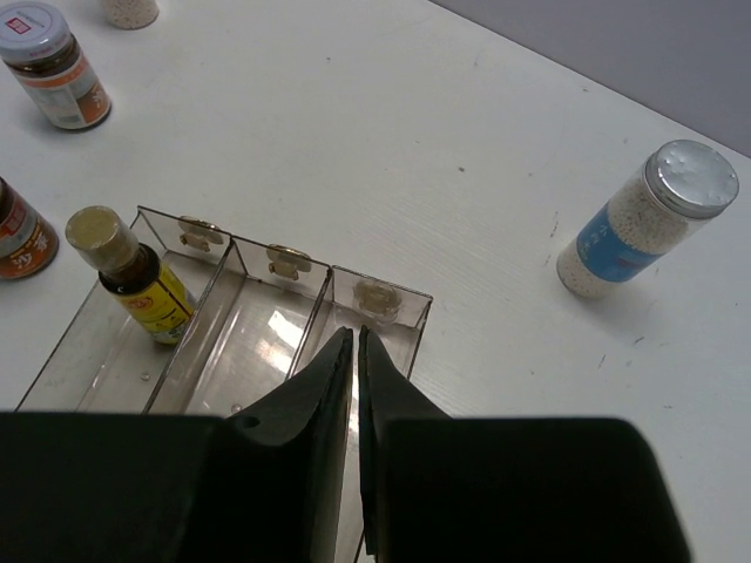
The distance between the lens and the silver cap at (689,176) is 301 mm.
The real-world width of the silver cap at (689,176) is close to 57 mm.
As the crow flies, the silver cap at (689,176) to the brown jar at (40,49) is 509 mm.
